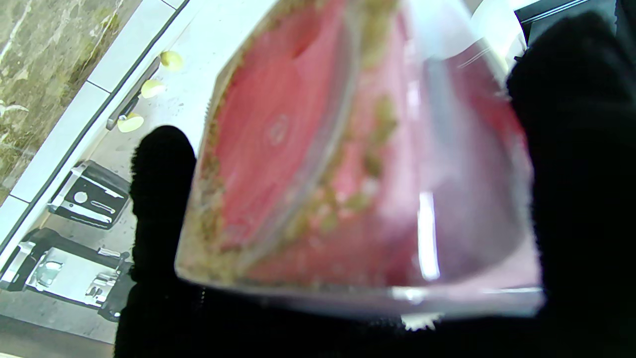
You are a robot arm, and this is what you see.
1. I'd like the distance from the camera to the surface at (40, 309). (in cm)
Roughly 48 cm from the viewpoint.
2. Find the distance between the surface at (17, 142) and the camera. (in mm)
Somewhere near 336 mm.
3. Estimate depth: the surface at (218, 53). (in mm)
Depth: 621 mm.
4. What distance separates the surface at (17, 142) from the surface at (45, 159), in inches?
The distance is about 7 in.
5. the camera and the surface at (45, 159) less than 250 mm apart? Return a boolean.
false
